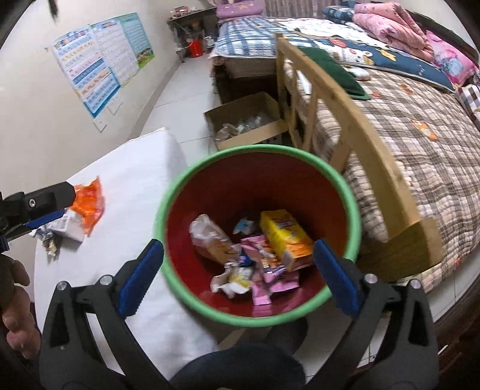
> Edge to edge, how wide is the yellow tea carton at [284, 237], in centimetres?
6.9 centimetres
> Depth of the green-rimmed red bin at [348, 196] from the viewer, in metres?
0.187 metres
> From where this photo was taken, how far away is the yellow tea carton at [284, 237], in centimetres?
30.3 centimetres
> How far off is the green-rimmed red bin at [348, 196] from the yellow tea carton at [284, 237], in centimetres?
14.7 centimetres
